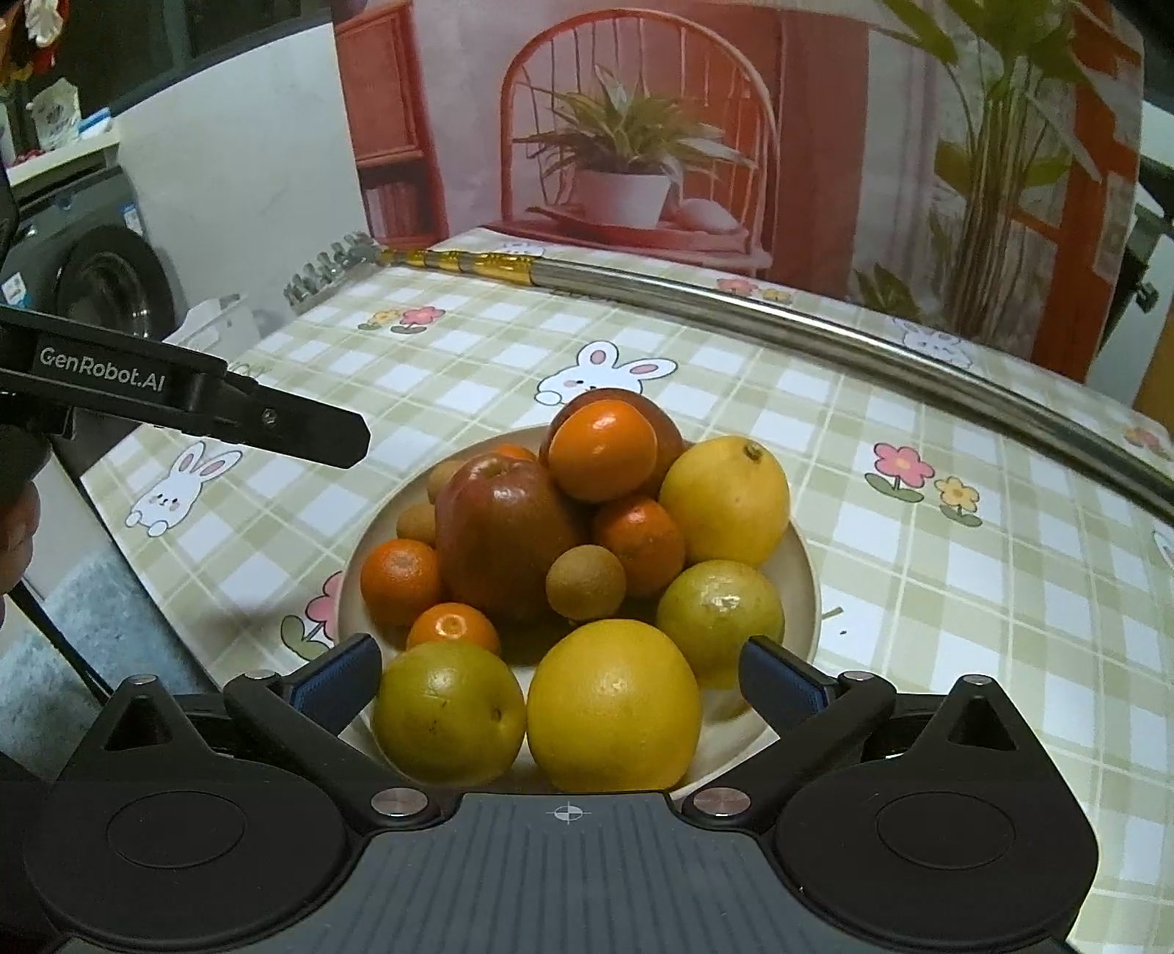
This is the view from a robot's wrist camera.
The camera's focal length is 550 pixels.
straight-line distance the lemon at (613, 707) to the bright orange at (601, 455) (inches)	3
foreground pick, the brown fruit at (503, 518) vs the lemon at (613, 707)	lemon
